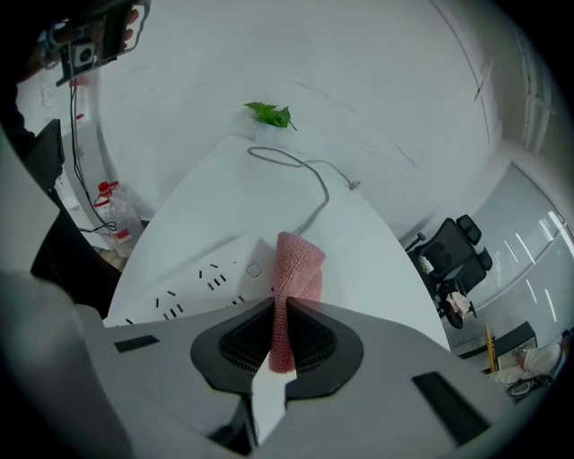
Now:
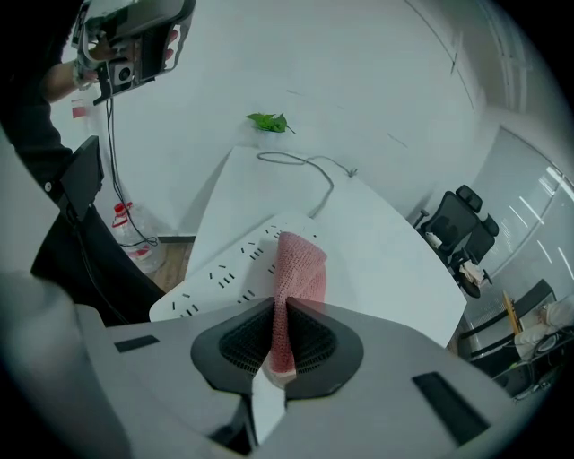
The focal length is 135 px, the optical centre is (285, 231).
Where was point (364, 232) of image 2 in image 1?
[353, 269]
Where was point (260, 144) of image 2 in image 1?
[257, 137]
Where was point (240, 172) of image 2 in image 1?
[219, 167]
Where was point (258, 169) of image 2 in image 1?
[242, 166]
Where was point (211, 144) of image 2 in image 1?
[203, 130]
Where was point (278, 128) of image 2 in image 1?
[279, 122]
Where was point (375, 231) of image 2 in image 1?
[367, 267]
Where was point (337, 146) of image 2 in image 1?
[342, 153]
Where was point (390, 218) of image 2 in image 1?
[387, 247]
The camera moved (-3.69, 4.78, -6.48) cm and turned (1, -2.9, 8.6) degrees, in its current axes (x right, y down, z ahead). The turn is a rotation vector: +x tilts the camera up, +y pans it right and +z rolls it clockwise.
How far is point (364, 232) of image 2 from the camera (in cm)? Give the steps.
Same point in image 1: (353, 269)
Lens distortion: too large to triangulate
Depth by eye ≈ 27.4 cm
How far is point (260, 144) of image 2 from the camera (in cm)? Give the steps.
Same point in image 1: (257, 137)
Lens distortion: too large to triangulate
Depth by eye ≈ 60.0 cm
